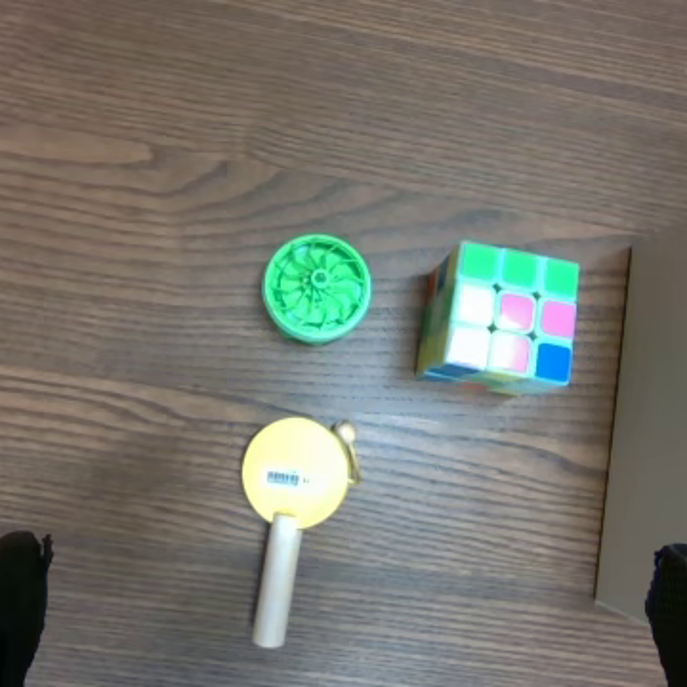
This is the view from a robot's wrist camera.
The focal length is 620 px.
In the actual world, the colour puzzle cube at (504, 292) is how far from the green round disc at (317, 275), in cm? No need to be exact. I'd say 9 centimeters.
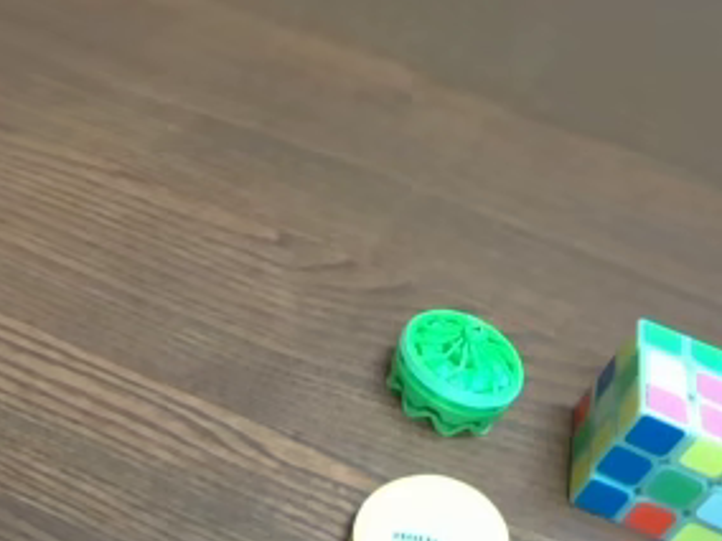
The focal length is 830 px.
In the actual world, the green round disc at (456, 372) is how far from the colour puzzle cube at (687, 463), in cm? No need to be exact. I'd say 9 centimeters.
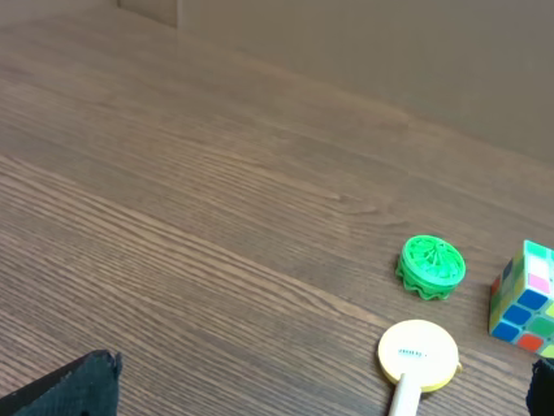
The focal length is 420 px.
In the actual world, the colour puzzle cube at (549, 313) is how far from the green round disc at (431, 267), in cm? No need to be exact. I'd say 9 centimeters.
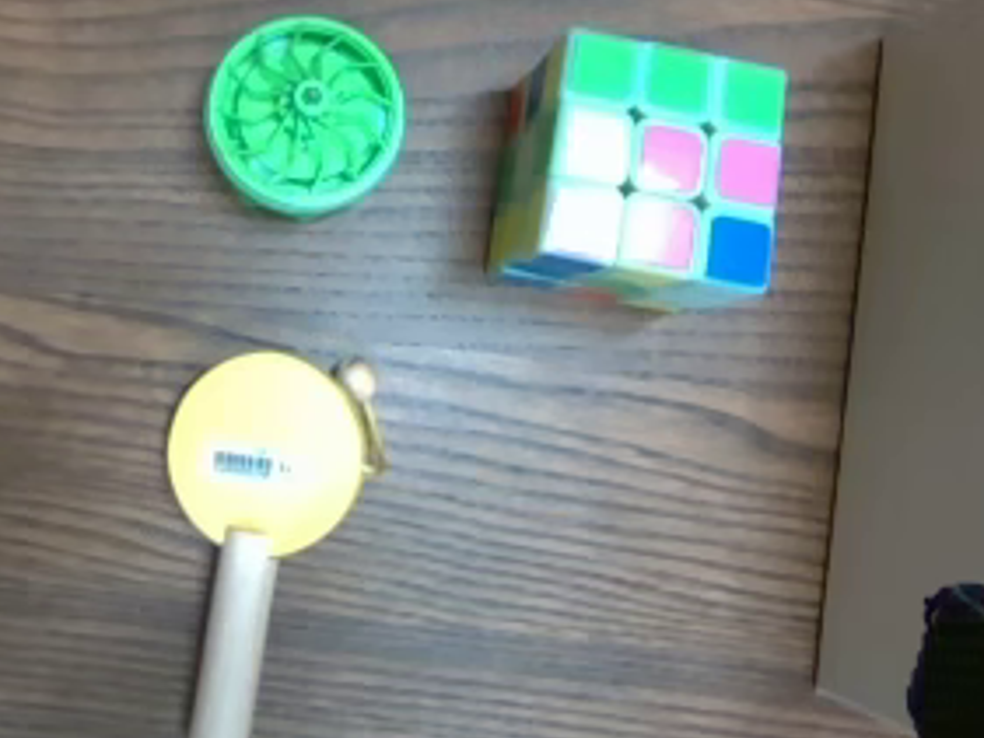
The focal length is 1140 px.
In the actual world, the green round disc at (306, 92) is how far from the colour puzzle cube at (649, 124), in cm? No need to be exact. I'd say 9 centimeters.
